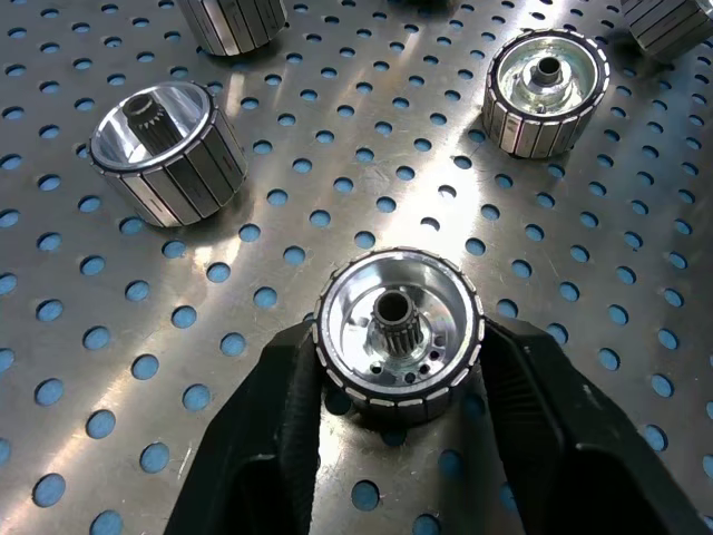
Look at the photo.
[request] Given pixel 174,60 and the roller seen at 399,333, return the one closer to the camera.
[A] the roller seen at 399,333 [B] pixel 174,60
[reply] [A] the roller seen at 399,333
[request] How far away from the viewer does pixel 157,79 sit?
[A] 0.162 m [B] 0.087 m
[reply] [A] 0.162 m
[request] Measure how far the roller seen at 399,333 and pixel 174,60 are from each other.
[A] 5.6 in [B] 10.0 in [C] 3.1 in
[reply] [A] 5.6 in
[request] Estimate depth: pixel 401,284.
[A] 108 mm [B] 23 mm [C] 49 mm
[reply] [A] 108 mm
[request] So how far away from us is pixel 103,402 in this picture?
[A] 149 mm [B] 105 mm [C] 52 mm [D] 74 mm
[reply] [B] 105 mm
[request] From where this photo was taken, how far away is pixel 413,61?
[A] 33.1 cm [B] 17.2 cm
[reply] [B] 17.2 cm
